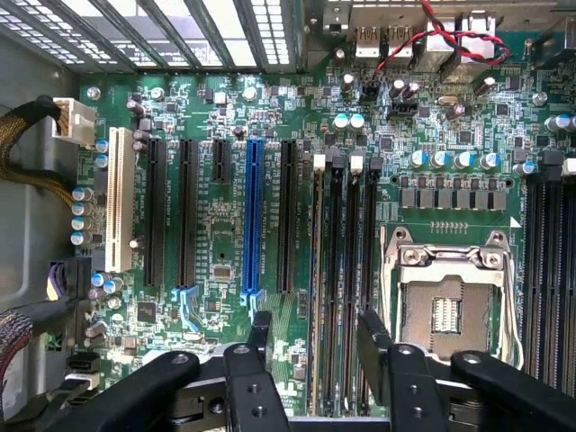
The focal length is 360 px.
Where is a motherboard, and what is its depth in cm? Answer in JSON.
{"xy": [216, 234], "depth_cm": 21.7}
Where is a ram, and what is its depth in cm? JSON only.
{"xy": [317, 270], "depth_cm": 21.0}
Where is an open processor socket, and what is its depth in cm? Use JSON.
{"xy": [447, 310], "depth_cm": 20.5}
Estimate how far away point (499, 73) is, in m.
0.205
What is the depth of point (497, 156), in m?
0.198
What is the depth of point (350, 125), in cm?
20.7
